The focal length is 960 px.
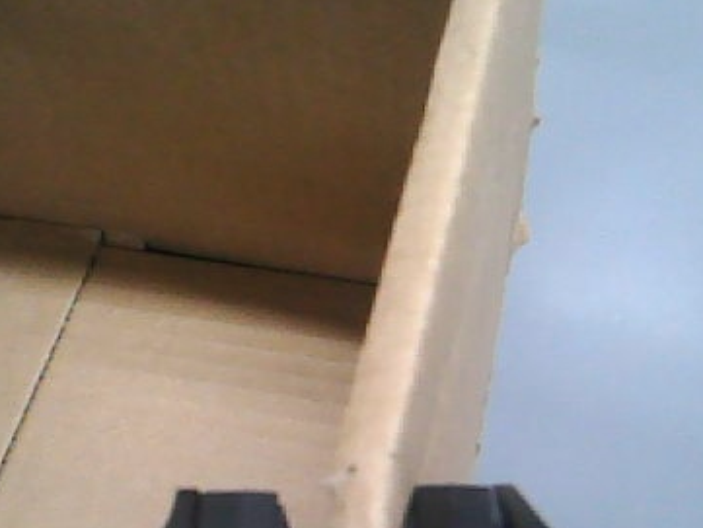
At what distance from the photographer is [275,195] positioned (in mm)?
304

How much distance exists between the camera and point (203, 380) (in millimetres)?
325

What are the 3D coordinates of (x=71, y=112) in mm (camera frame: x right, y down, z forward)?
(-85, -46, 294)

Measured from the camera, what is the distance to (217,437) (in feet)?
1.031

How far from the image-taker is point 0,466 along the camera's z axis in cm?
31.3

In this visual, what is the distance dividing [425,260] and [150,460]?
227mm

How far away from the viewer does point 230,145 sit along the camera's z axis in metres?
0.288

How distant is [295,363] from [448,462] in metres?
0.195

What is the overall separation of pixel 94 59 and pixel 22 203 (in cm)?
10.0

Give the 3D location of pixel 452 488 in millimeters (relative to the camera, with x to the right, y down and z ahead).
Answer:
(11, 24, 103)

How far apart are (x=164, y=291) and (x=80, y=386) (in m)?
0.044

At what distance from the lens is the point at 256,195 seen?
306 mm

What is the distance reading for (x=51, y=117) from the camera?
0.299m

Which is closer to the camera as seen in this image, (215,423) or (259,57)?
(259,57)

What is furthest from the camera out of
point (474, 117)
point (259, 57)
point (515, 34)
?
point (259, 57)

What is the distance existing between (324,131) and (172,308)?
0.101 meters

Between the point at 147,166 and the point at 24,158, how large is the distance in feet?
0.153

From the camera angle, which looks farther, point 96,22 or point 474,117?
point 96,22

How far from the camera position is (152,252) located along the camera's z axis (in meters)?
0.352

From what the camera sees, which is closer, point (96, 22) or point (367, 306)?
point (96, 22)

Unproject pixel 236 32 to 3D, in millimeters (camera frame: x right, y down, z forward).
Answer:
(-28, -57, 239)

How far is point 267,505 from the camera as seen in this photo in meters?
0.098

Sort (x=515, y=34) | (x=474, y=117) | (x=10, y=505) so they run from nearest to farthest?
(x=474, y=117)
(x=515, y=34)
(x=10, y=505)
